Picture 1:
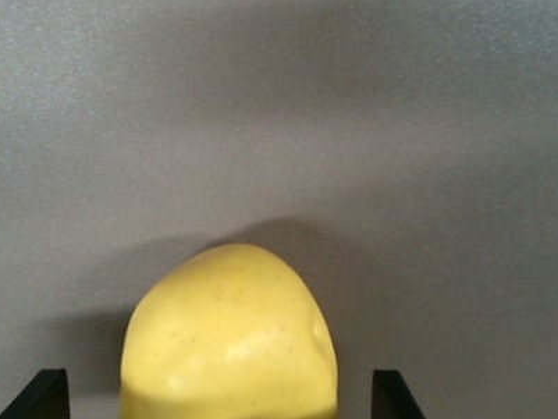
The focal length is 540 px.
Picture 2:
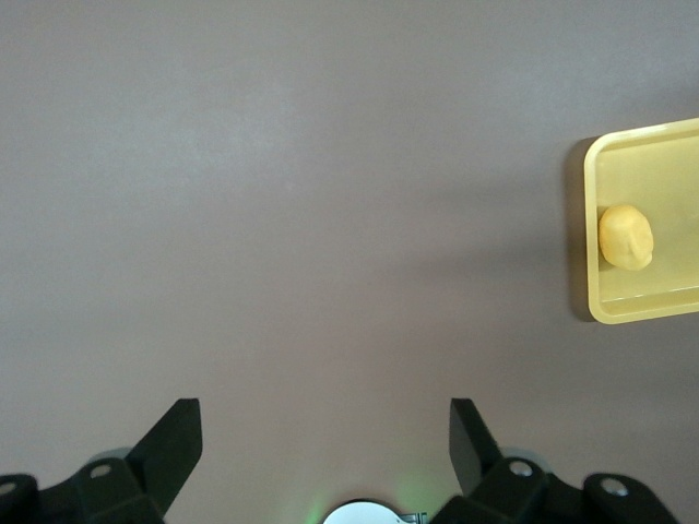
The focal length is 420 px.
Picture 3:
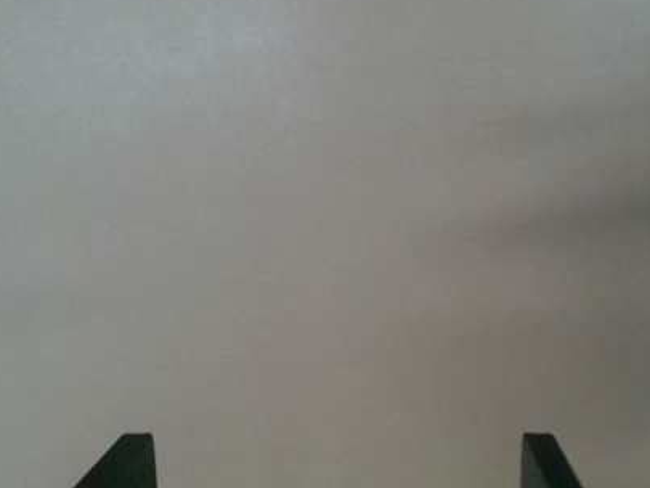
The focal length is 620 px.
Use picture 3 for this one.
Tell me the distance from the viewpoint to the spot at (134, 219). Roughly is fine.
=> 62 centimetres.
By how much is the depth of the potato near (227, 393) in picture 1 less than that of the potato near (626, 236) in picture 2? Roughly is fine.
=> 43 centimetres.
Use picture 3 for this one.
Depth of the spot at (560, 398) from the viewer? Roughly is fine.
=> 62 centimetres.
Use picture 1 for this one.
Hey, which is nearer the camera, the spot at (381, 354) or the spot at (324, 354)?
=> The spot at (324, 354).
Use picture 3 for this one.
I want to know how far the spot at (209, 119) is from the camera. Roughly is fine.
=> 59 centimetres.
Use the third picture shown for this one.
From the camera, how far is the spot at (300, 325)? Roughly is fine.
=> 63 centimetres.
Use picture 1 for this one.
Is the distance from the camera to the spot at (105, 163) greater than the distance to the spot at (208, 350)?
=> Yes.
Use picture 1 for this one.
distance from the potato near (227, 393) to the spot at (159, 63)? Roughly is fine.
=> 8 centimetres.
